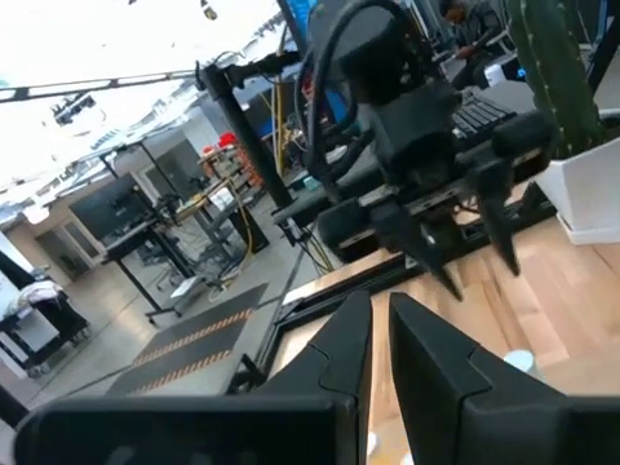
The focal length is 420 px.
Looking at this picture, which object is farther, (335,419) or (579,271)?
(579,271)

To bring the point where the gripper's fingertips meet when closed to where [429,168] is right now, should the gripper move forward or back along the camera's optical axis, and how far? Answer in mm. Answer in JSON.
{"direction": "forward", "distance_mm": 198}

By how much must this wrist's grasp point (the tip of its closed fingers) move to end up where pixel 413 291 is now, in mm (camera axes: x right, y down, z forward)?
(159, 80, 591)

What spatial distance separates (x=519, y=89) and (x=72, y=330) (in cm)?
495.6

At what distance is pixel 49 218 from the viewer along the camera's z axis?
4.702 meters

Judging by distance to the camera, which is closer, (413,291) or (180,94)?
(413,291)

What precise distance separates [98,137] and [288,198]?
424.0cm

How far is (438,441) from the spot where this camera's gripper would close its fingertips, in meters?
0.046

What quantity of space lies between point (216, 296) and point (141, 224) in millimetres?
1021

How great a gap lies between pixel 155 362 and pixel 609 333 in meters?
3.642

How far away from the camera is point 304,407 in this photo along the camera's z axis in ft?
0.114

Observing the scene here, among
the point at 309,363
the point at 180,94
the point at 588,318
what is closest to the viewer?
the point at 309,363

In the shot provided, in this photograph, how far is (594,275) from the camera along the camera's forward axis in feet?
1.606

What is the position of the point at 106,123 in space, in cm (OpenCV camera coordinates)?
(-217.3, -117.1, 465.4)

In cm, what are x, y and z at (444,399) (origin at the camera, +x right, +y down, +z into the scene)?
(2.0, 2.5, 6.1)

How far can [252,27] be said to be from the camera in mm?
4593

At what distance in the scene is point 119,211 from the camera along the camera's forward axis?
4148 mm

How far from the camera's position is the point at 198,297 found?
4.495 meters

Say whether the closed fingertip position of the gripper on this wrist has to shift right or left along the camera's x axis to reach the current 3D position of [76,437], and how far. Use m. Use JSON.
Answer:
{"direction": "left", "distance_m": 0.039}

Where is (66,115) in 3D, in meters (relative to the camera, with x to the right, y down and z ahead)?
(-2.509, -1.209, 4.510)

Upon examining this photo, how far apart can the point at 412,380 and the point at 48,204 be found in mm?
5405

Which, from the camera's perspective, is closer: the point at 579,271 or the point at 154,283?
the point at 579,271

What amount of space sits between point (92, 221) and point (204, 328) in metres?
1.529

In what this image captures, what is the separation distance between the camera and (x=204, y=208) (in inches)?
180.54

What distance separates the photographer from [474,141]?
0.958 m

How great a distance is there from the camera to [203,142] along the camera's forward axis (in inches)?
196.74

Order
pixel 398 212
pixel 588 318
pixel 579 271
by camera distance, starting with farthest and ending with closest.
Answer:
pixel 579 271 → pixel 588 318 → pixel 398 212
